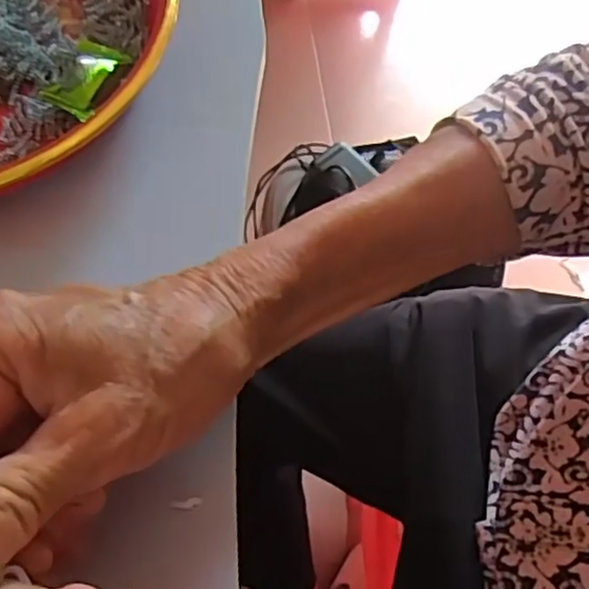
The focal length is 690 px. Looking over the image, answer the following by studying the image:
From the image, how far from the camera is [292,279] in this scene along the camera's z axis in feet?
0.725

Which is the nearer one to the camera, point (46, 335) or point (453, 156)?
point (46, 335)

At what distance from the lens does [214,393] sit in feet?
0.651

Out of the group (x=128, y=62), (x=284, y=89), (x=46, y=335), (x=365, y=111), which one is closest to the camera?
(x=46, y=335)

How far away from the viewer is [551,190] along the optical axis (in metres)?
0.270

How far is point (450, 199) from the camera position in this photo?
25.7 cm

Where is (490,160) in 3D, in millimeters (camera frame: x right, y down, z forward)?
(74, -51, 260)

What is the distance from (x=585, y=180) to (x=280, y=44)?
4.187 ft

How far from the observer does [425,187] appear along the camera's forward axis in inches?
9.90

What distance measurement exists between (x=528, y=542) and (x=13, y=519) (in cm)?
24.7

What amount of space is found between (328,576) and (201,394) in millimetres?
754

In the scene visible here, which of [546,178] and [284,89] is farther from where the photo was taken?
[284,89]

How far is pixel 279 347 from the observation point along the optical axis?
9.12 inches

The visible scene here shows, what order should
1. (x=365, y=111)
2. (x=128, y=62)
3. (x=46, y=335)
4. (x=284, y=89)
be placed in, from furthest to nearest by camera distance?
(x=365, y=111) → (x=284, y=89) → (x=128, y=62) → (x=46, y=335)

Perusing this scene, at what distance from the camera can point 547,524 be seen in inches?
12.60

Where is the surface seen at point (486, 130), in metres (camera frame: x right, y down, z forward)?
(0.073, -0.063, 0.264)

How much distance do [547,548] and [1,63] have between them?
1.085 ft

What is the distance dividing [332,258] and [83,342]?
90mm

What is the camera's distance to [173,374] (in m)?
0.187

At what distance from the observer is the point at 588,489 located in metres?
0.314

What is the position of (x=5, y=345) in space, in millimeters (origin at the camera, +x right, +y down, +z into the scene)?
(-75, 13, 177)

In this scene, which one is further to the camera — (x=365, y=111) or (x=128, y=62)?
(x=365, y=111)
